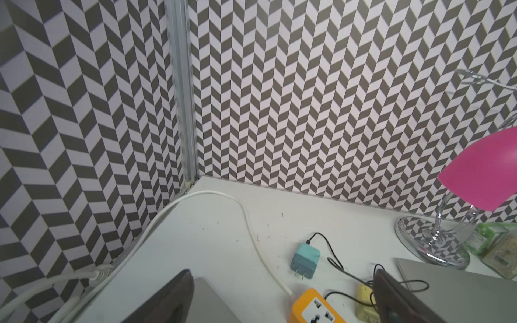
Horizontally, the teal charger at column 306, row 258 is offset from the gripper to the right.
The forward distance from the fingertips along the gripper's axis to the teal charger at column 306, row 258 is 149 mm.
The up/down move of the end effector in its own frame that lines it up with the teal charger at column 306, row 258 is 179 mm down.
